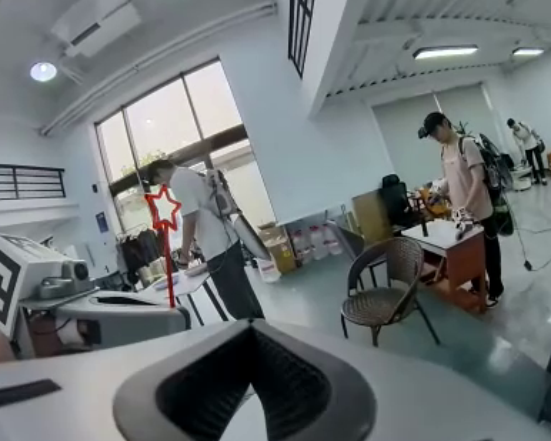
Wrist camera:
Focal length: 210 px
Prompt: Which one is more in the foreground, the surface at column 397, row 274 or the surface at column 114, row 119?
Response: surface at column 397, row 274

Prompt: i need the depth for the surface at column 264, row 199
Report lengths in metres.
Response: 4.20

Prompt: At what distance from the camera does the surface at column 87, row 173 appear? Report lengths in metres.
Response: 4.08

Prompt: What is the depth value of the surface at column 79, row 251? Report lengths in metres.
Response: 4.15

